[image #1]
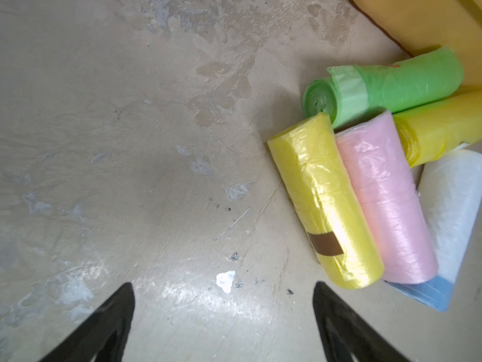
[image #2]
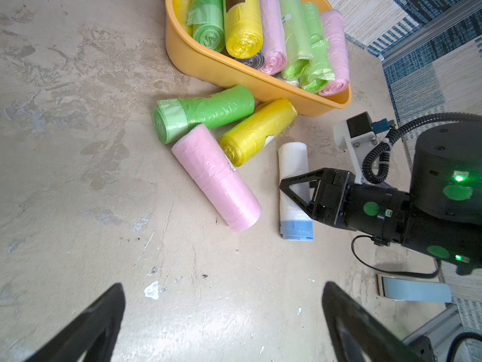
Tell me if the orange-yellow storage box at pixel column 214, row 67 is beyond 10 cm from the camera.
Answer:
Yep
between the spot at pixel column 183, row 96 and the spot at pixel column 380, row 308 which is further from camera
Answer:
The spot at pixel column 380, row 308
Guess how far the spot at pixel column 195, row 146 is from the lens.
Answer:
23.7 cm
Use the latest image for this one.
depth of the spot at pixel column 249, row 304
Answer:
27.8 cm
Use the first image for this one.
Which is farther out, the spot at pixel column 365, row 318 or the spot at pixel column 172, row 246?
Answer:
The spot at pixel column 365, row 318
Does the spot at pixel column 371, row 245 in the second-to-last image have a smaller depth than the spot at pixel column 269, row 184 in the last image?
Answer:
Yep
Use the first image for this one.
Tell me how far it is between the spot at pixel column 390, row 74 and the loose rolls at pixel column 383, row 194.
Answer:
9.3 cm
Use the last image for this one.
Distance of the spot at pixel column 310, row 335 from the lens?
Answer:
32.2 cm
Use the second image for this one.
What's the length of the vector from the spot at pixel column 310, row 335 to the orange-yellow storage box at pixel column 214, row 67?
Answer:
39.1 cm
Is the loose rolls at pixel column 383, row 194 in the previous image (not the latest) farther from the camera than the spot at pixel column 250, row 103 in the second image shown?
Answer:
Nope
